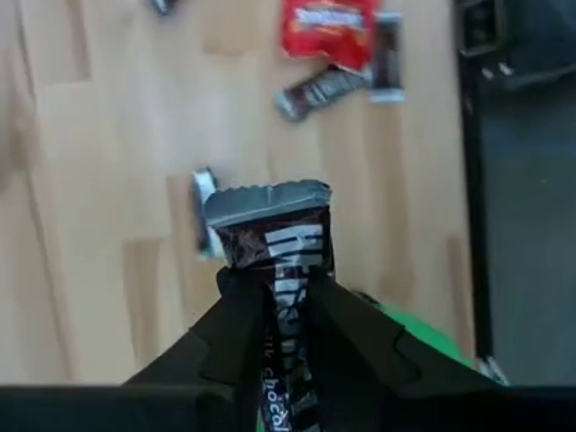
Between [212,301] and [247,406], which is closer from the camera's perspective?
[247,406]

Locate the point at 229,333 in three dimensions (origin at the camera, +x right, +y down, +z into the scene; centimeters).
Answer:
(-1.0, 1.9, 7.2)

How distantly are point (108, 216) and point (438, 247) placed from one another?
298 mm

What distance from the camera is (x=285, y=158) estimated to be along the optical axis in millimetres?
380

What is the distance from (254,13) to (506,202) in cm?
29.5

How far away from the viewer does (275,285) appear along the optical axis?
0.100m

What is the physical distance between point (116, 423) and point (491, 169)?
45.9 centimetres

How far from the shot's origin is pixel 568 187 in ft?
5.038

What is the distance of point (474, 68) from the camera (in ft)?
1.359

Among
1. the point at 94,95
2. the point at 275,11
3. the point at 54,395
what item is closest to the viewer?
the point at 54,395

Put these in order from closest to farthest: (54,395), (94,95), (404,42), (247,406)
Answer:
(54,395) < (247,406) < (94,95) < (404,42)

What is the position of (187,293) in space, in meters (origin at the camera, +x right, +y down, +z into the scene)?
(-0.084, 0.064, 0.364)

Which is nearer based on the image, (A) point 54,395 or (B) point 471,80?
(A) point 54,395

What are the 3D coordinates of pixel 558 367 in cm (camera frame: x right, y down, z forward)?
(91.6, 51.8, 161.3)

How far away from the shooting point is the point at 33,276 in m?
0.326

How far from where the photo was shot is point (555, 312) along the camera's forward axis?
158.0cm

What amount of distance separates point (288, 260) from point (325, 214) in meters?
0.014

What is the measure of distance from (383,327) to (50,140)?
322 millimetres

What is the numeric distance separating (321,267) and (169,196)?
0.272 meters

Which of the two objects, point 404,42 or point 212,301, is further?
point 404,42

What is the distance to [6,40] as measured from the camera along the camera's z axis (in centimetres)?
30.6

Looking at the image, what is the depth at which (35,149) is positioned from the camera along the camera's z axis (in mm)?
319

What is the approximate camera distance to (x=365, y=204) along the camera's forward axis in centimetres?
40.7
